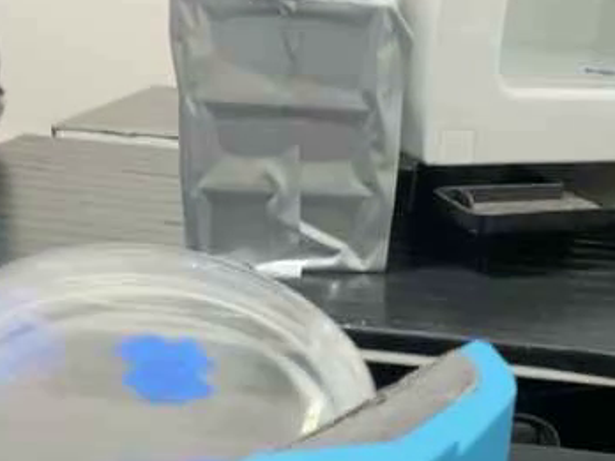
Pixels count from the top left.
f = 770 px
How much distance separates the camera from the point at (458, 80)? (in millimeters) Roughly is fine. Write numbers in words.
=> Three hundred thirty-nine millimetres
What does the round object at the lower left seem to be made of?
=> It seems to be made of clear plastic or glass.
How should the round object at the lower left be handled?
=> Gently, by its edge, kept level
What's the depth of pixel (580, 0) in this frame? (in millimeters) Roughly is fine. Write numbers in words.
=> Six hundred fifty-one millimetres
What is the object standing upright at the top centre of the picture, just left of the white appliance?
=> A silver foil-like pouch
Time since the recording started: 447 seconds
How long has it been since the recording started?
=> It has been 447 seconds since the recording started.
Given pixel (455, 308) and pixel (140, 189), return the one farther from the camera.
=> Pixel (140, 189)
